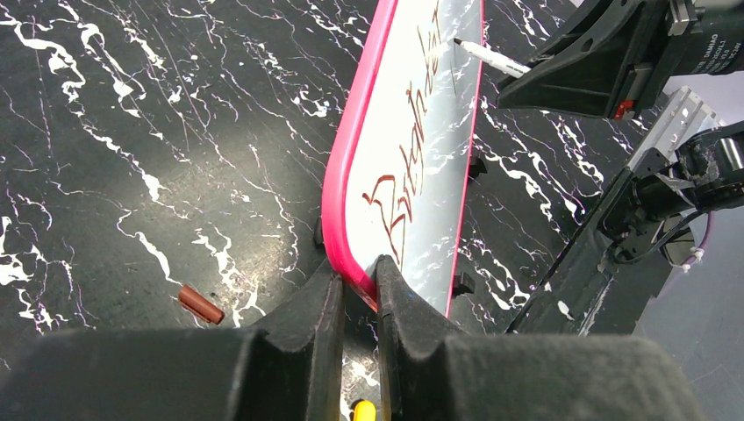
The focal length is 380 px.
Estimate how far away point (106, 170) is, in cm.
34.1
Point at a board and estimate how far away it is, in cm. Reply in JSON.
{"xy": [398, 161], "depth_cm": 15.9}
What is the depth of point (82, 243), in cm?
31.6
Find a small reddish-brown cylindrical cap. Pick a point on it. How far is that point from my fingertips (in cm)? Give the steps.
Where the fingertips would meet: at (359, 259), depth ~ 14.9 cm
Small reddish-brown cylindrical cap: at (192, 300), depth ~ 31.5 cm
Ahead = object depth - fingertip depth = 31.5 - 14.9 = 16.6 cm
Right of the fingertips ~ -14.2 cm
Down from the fingertips ~ 5.4 cm
Straight-line distance = sqrt(ahead**2 + right**2 + down**2) = sqrt(16.6**2 + (-14.2)**2 + 5.4**2) = 22.5 cm
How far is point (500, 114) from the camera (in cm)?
51.1
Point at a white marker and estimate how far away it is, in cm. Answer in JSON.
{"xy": [497, 60], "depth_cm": 28.3}
